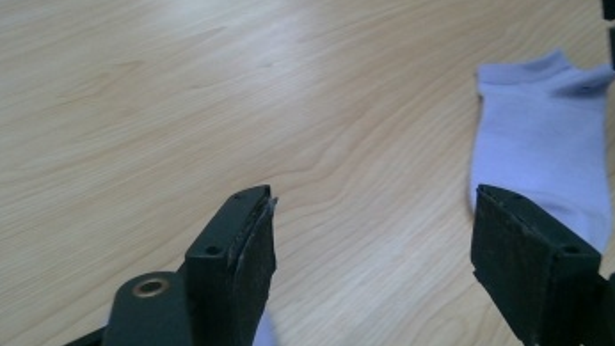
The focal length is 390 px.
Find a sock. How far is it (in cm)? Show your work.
Pixel: (539, 151)
Opposite edges: (475, 148), (604, 152)
Size in the image = sqrt((604 - 475)^2 + (152 - 148)^2) = 129 px
Physical size: about 8.5 cm
Distance = focal length * physical size / size in the image = 390 * 8.5 / 129 = 25.7 cm
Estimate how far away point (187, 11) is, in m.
0.325
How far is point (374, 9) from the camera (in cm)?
33.6
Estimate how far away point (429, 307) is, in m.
0.189
